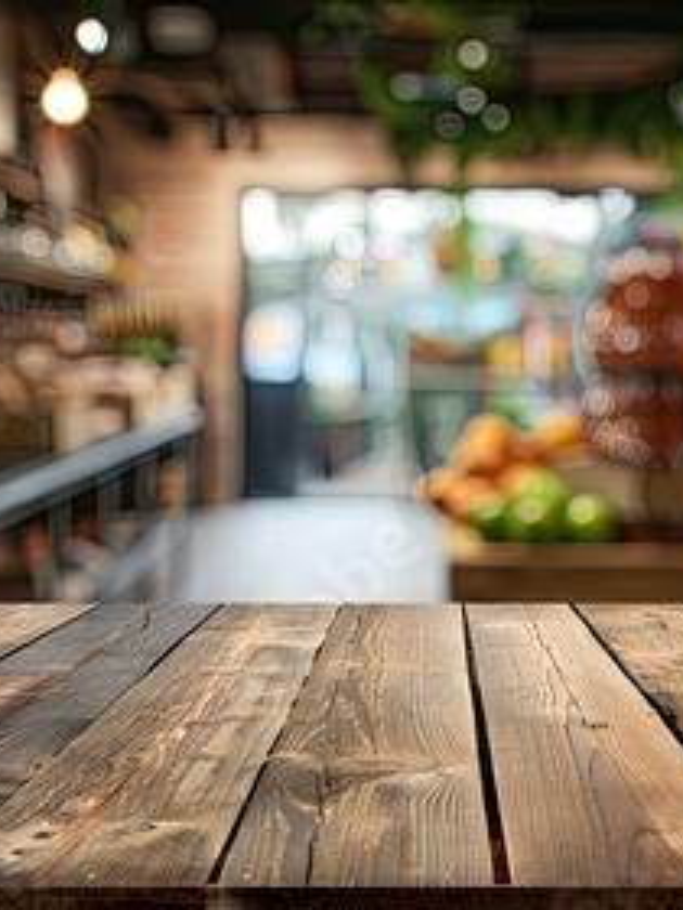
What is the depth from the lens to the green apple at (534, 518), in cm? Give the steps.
Edges: (500, 517), (560, 517)
Real size across the view: about 10.6 cm
Size in the image = 560 - 500 = 60 px
Focal length: about 1750 px
Depth = focal length * real size / size in the image = 1750 * 10.6 / 60 = 309.2 cm
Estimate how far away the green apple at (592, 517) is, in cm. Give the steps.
Edges: (559, 520), (617, 520)
Real size across the view: about 10.4 cm
Size in the image = 617 - 559 = 58 px
Depth = focal length * real size / size in the image = 1750 * 10.4 / 58 = 313.8 cm
